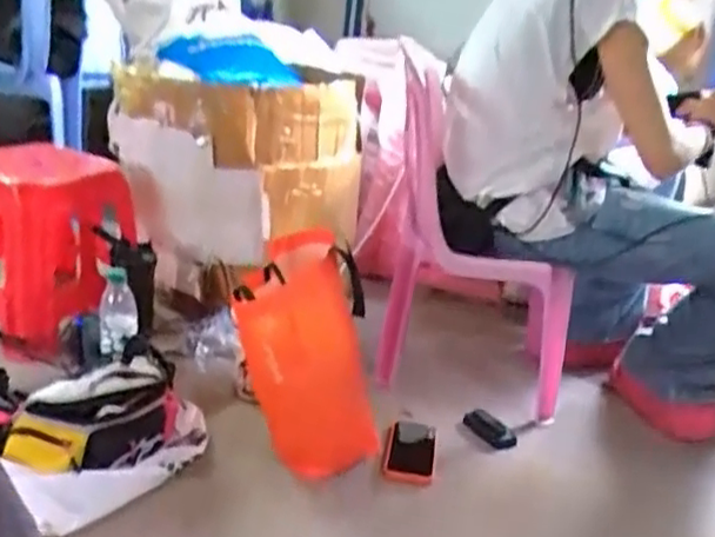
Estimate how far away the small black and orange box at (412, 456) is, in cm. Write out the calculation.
Edges: (408, 420), (409, 483)
Real size ≈ 10.8 cm
Size in the image = √((409 − 408)² + (483 − 420)²) = 63 px
Focal length ≈ 750 px
Distance from the camera = focal length × real size ÷ size in the image = 750 × 10.8 ÷ 63 = 128.6 cm
